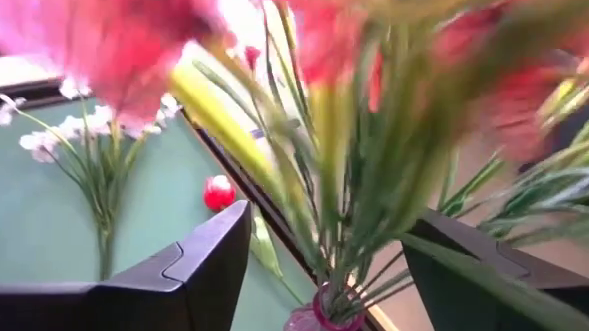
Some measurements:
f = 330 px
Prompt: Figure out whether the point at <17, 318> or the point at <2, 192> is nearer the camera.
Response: The point at <17, 318>

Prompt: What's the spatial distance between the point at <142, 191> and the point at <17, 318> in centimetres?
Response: 39.8 centimetres

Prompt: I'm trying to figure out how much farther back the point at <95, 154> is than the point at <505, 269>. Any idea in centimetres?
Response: 34.0 centimetres

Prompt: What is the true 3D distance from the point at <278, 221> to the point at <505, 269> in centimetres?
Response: 34.6 centimetres

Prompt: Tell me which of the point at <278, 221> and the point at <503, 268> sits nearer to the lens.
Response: The point at <503, 268>

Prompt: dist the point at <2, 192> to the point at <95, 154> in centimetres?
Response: 9.8 centimetres

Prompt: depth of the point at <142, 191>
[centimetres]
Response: 40.0 centimetres

